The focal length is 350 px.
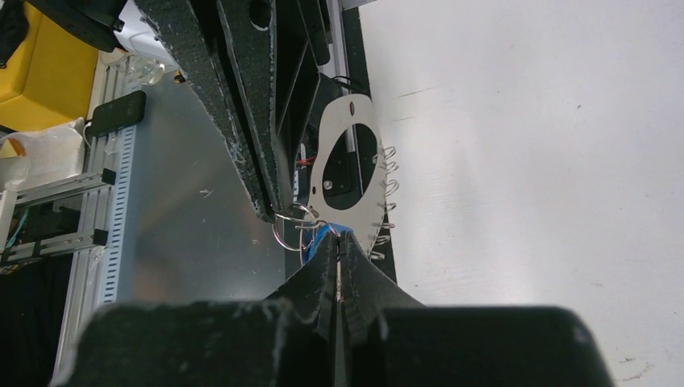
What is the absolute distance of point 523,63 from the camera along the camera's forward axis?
49.5cm

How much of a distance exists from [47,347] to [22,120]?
187.4cm

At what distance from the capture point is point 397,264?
47.0cm

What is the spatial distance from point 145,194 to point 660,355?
78.2cm

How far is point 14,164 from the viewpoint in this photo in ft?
6.987

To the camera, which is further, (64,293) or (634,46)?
(64,293)

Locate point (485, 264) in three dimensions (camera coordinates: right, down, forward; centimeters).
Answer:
(17.8, 8.6, 43.4)

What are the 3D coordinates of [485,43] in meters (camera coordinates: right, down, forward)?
(0.217, -0.232, 0.523)

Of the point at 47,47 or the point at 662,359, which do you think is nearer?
the point at 662,359

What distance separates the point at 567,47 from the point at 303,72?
0.476 meters

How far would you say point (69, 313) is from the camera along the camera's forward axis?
2.081 feet

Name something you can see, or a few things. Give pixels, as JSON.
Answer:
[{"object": "blue key", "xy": [318, 239]}]

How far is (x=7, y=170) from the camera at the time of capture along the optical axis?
2.132m

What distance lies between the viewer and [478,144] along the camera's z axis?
1.579ft

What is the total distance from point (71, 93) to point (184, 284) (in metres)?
2.078

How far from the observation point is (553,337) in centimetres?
3.1

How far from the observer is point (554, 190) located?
43.3 cm

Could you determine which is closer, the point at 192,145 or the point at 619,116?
the point at 619,116
